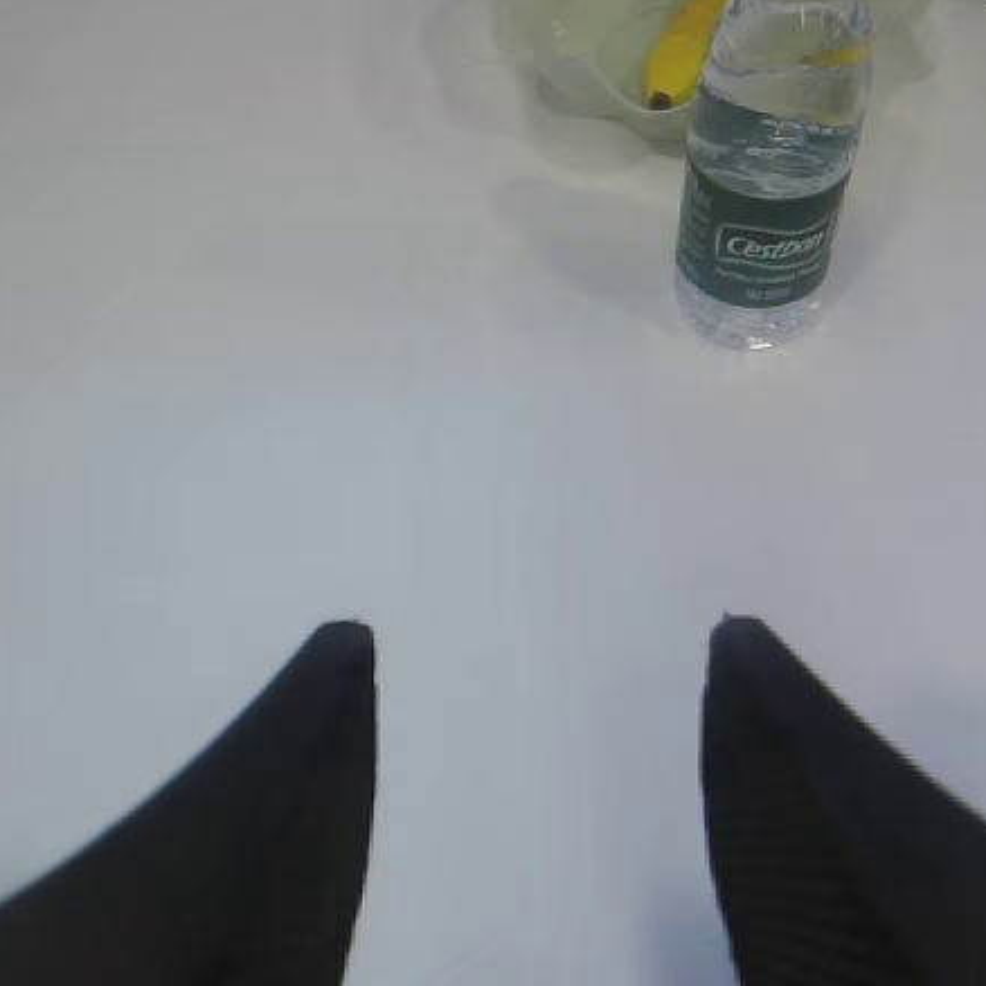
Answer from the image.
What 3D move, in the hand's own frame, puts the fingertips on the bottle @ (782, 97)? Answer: 8.1 cm to the right, 3.8 cm up, 27.0 cm forward
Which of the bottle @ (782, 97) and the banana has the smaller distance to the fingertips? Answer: The bottle
